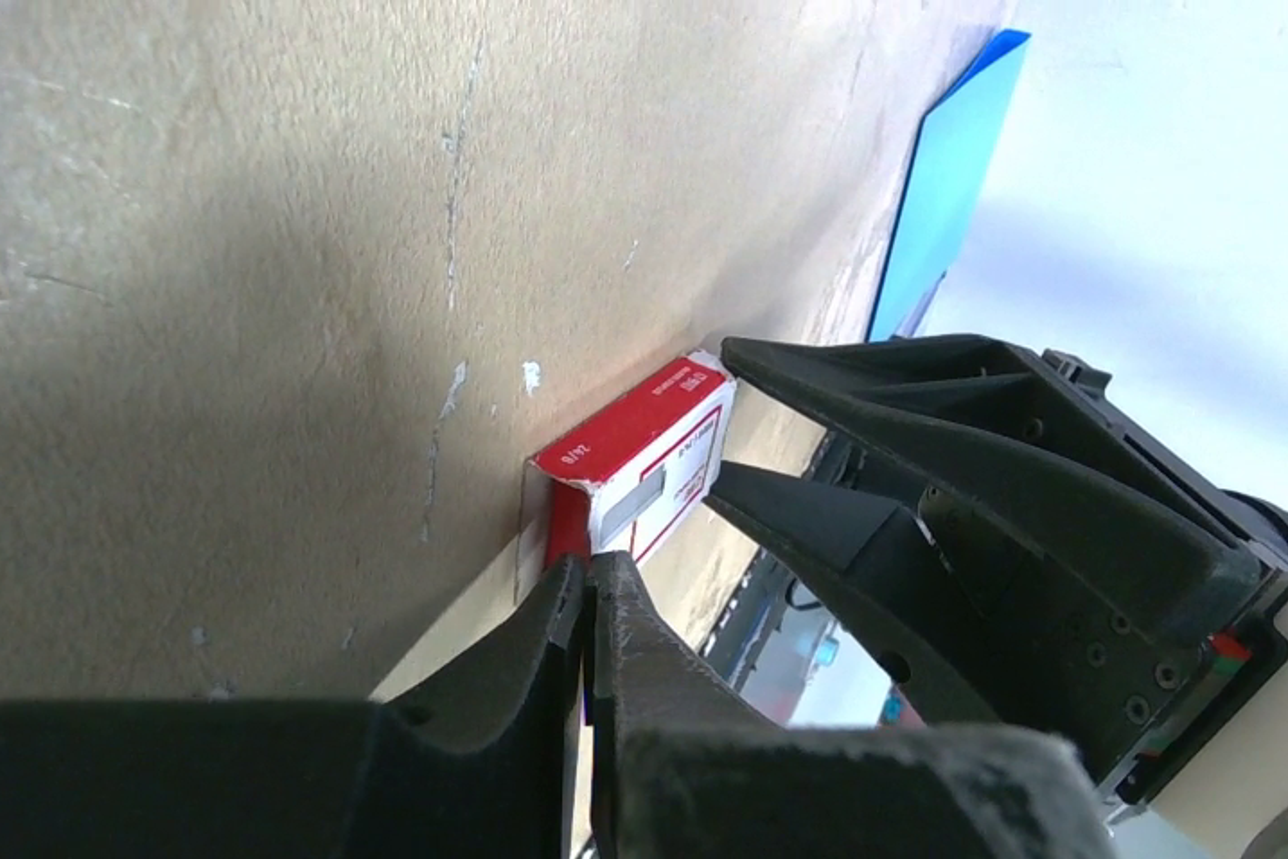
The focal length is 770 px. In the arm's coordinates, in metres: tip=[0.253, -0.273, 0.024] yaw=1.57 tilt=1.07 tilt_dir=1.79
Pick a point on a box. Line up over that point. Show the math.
Box: at (629, 468)
Going straight down, the gripper lands at: (517, 535)
Error right in the picture ≈ 0.017 m
Error up in the picture ≈ 0.013 m
Picture right, in the arm's axes = (cos(yaw), sin(yaw)) = (cos(1.57), sin(1.57)) = (0.001, 1.000)
Picture up, in the arm's axes = (-sin(yaw), cos(yaw)) = (-1.000, 0.001)
Move = error right × picture right + error up × picture up = 0.017 × (0.001, 1.000) + 0.013 × (-1.000, 0.001) = (-0.013, 0.017) m
New position = tip + move = (0.253, -0.273) + (-0.013, 0.017) = (0.240, -0.256) m
Length of the move = √((-0.013)² + 0.017²) = 0.021 m
Lined up already (within 0.02 m)? 0.021 ≥ 0.02, so no
